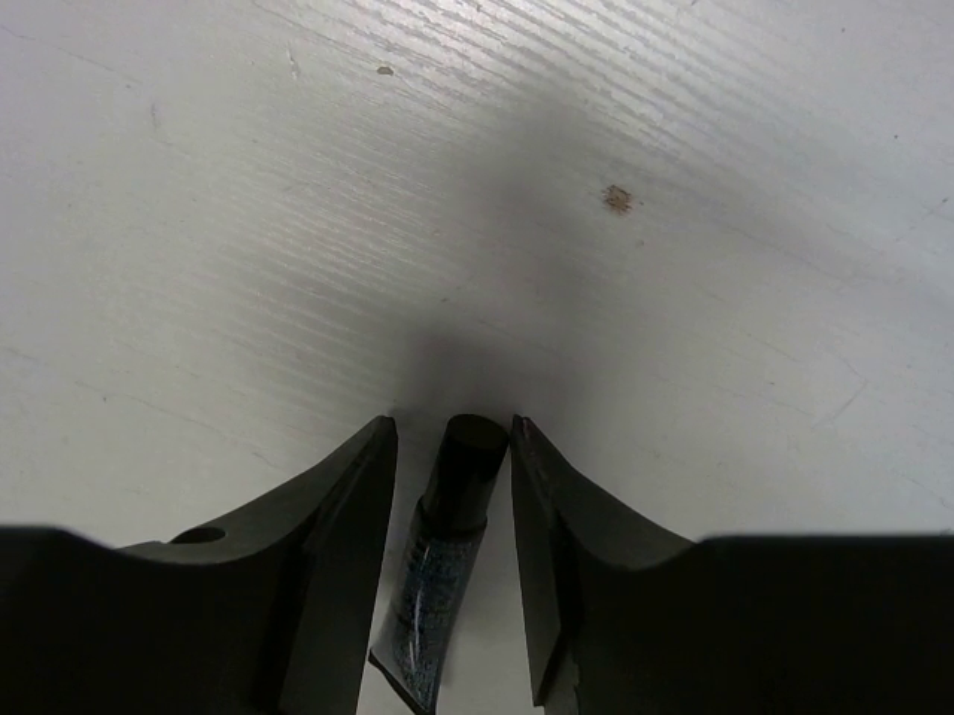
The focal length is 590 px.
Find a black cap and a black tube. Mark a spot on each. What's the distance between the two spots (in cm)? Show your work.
Black cap: at (471, 453), depth ≈ 13.5 cm
Black tube: at (449, 525), depth ≈ 14.2 cm
Gap in the image plane ≈ 1.9 cm
Depth gap = 14.2 - 13.5 = 0.7 cm
Total distance = sqrt(gap in the image plane^2 + depth gap^2) = sqrt(1.9^2 + 0.7^2) = 2.0 cm
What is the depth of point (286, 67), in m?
0.12
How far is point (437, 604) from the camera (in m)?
0.15
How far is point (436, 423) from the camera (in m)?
0.15
